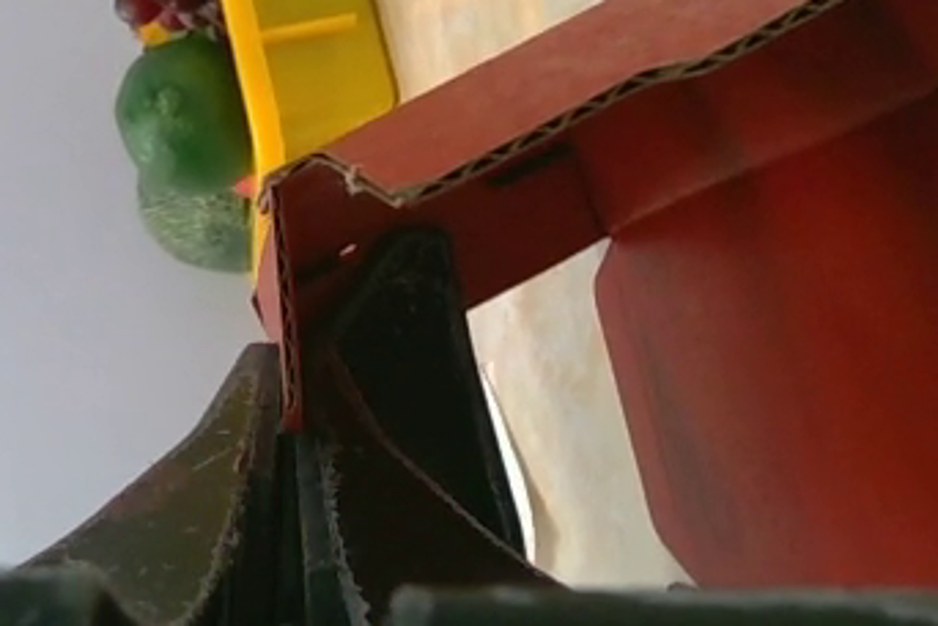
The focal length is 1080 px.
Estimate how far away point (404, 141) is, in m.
0.124
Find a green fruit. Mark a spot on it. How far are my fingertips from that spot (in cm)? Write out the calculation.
Where the fingertips would meet: pixel (296, 364), depth ~ 14.9 cm
Green fruit: pixel (179, 105), depth ~ 42.5 cm
Ahead = object depth - fingertip depth = 42.5 - 14.9 = 27.6 cm
Right of the fingertips ~ -5.3 cm
Down from the fingertips ~ -6.4 cm
Straight-line distance = sqrt(ahead**2 + right**2 + down**2) = sqrt(27.6**2 + (-5.3)**2 + (-6.4)**2) = 28.8 cm
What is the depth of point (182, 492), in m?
0.091
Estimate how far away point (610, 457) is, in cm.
27.7
